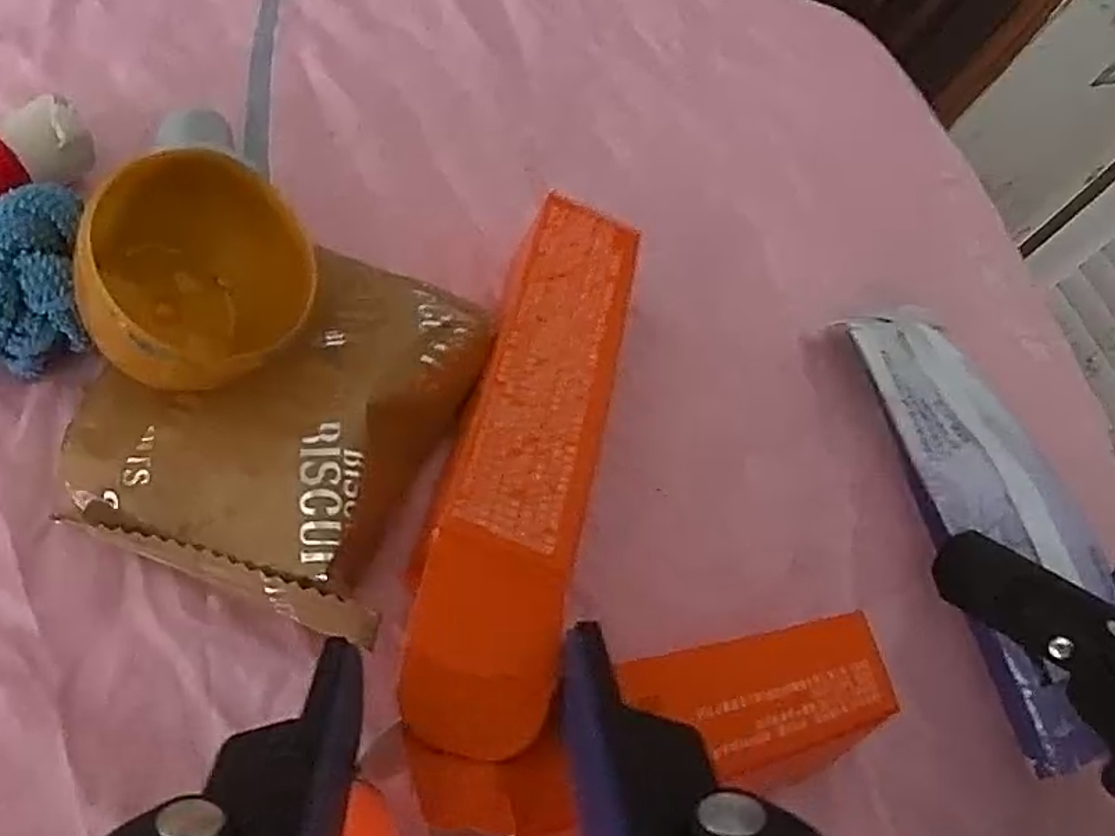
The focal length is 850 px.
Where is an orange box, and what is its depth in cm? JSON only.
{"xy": [480, 664], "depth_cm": 12.3}
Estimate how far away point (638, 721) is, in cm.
9.6
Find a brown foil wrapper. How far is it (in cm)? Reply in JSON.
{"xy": [272, 483], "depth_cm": 13.7}
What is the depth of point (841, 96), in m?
0.302
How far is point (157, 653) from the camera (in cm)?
13.7
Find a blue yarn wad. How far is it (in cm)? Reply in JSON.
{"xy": [10, 251], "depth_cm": 13.1}
